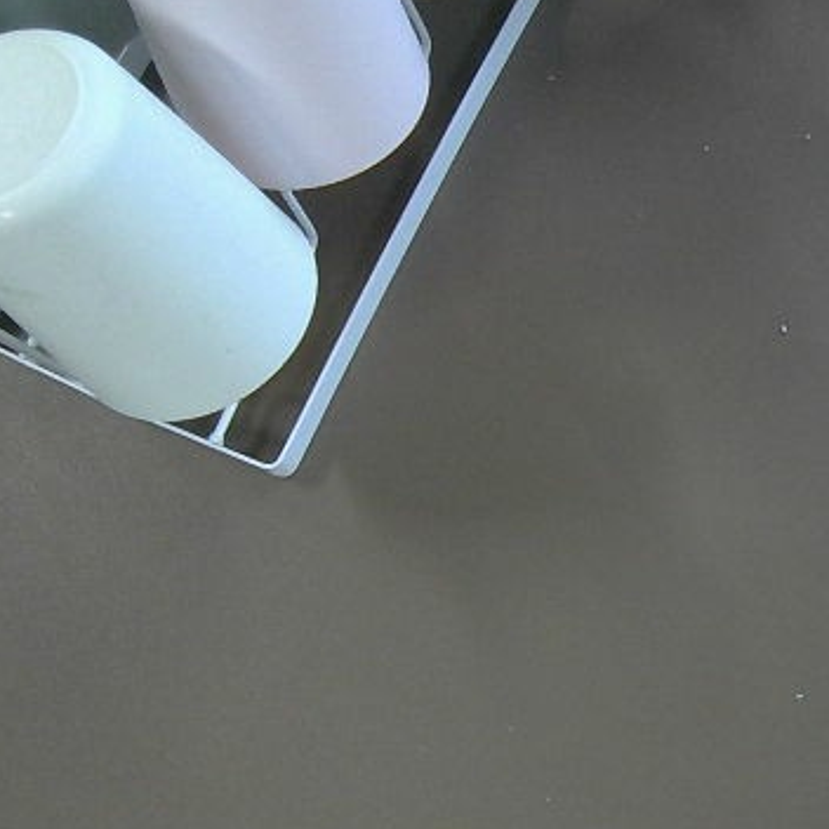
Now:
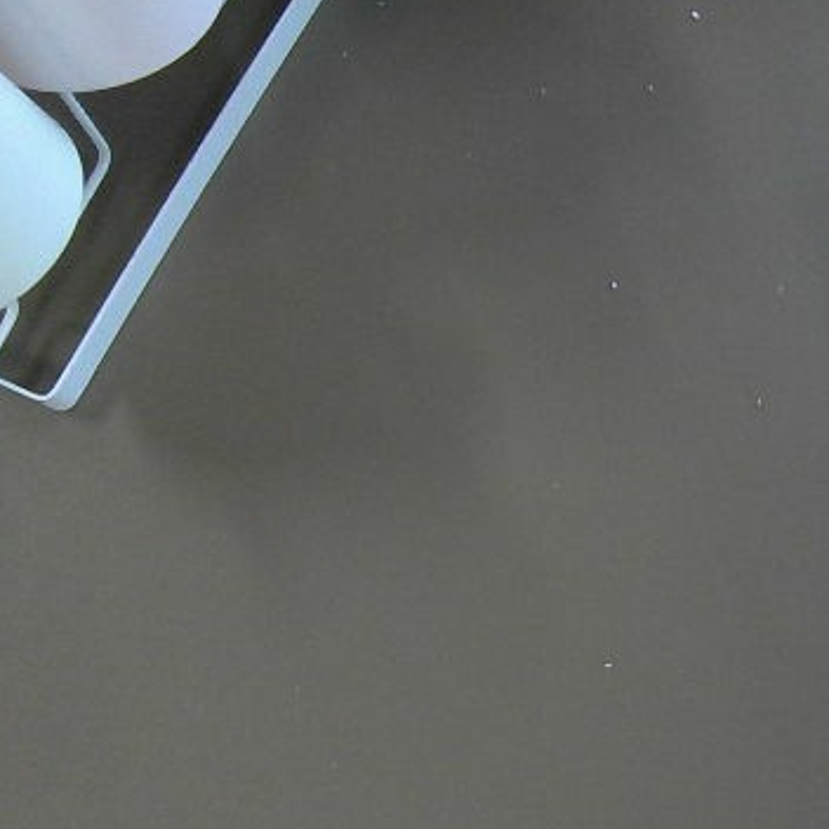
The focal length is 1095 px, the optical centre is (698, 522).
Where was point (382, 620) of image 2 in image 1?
[584, 659]
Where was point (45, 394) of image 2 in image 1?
[271, 463]
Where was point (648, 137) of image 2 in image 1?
[809, 184]
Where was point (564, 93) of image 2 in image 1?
[726, 148]
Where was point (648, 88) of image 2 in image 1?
[806, 136]
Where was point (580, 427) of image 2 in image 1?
[759, 467]
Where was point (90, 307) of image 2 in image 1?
[305, 379]
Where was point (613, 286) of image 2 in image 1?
[783, 329]
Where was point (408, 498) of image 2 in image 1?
[602, 542]
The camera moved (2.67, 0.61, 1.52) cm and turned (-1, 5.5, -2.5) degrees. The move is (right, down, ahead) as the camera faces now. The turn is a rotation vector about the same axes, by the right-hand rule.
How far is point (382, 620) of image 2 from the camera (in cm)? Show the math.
Same point in image 1: (584, 659)
Lens distortion: small
With the camera's turn undone = (584, 659) rotated by (1, -5.5, 2.5) degrees = (471, 634)
Disparity in x = 471 − 382 = 89 px
Pixels from centre = 471 − 698 = -227 px
Depth = (focal length × move right − pixels from centre × move ahead) / disparity = (1095 × 2.67 − (-227) × 1.52) / 89 = (2923.65 − (-345.04)) / 89 = 3268.69 / 89 = 36.7 cm
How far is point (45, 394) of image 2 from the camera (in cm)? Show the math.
Same point in image 1: (271, 463)
Lens distortion: small
With the camera's turn undone = (271, 463) rotated by (1, -5.5, 2.5) degrees = (148, 419)
Disparity in x = 148 − 45 = 103 px
Pixels from centre = 148 − 698 = -550 px
Depth = (focal length × move right − pixels from centre × move ahead) / disparity = (1095 × 2.67 − (-550) × 1.52) / 103 = (2923.65 − (-836)) / 103 = 3759.65 / 103 = 36.5 cm
